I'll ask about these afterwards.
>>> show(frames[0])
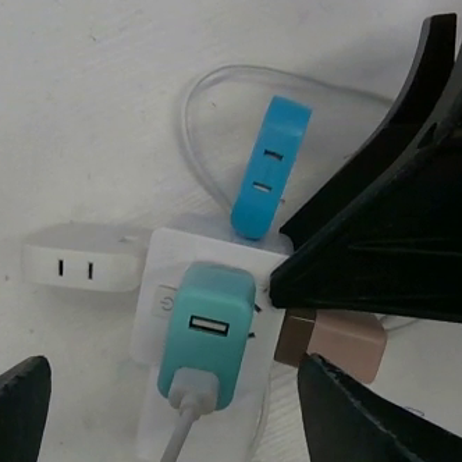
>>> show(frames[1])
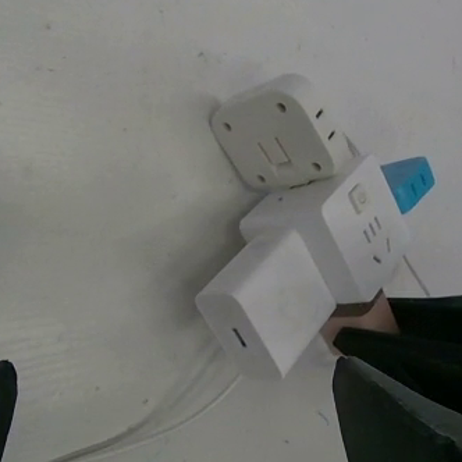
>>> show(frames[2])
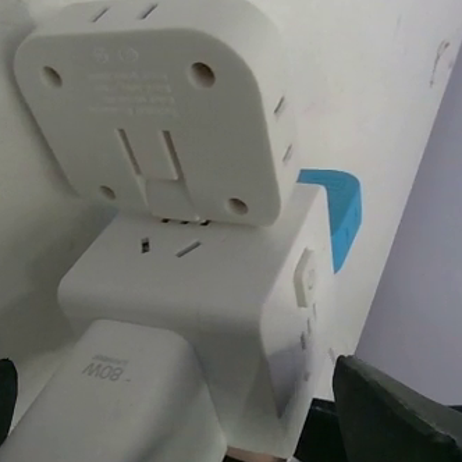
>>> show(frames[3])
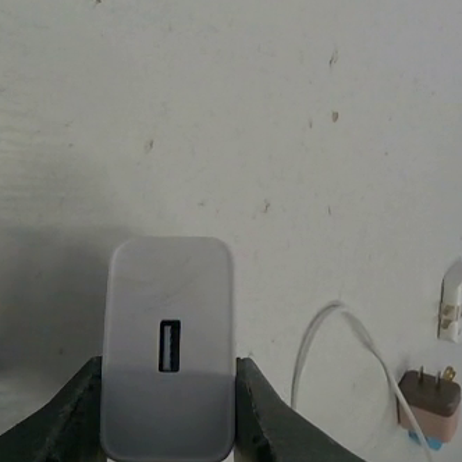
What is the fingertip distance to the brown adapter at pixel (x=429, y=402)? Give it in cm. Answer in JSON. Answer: {"result_cm": 31.7}
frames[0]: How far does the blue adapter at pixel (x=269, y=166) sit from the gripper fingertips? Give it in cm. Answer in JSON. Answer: {"result_cm": 9.1}
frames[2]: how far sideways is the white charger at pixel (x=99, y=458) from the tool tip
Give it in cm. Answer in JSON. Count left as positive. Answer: {"left_cm": 1.3}
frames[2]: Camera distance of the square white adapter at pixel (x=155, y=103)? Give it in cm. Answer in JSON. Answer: {"result_cm": 11.6}
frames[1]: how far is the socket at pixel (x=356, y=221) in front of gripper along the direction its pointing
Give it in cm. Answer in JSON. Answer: {"result_cm": 12.0}
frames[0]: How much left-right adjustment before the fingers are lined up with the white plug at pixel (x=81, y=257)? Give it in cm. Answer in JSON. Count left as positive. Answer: {"left_cm": 4.2}
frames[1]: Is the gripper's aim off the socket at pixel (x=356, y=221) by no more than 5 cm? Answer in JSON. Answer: {"result": false}
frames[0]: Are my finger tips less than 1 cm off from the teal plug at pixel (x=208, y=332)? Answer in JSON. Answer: {"result": false}
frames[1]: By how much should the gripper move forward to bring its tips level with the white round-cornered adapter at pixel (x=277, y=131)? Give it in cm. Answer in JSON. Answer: {"result_cm": 15.5}
